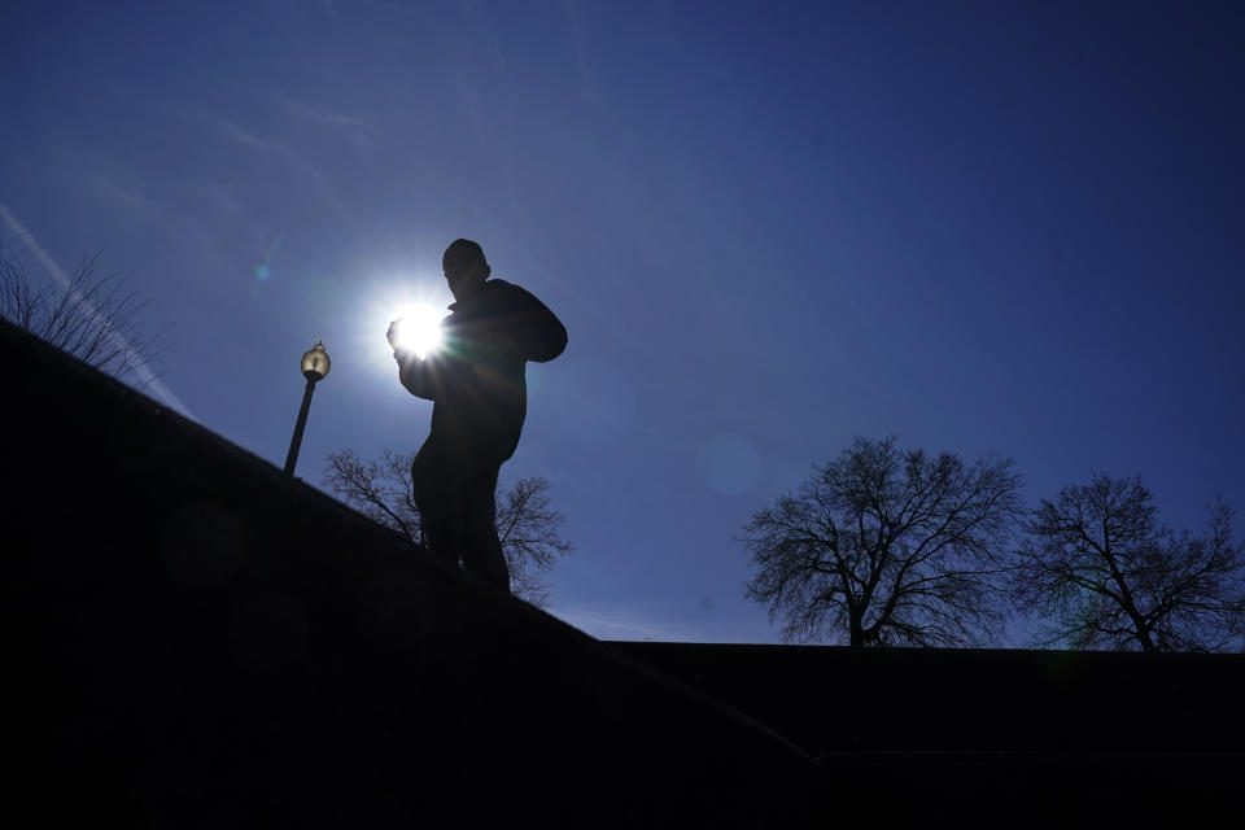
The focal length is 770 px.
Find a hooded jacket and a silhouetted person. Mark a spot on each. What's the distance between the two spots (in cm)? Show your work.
Hooded jacket: at (484, 366), depth ≈ 376.3 cm
Silhouetted person: at (475, 405), depth ≈ 368.2 cm
Gap across the image ≈ 19.4 cm
Depth gap = 376.3 - 368.2 = 8.1 cm
Distance = √(gap across the image² + depth gap²) = √(19.4² + 8.1²) = 21.0 cm
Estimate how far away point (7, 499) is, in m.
1.292
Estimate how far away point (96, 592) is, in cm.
132.5
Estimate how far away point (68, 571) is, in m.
1.310
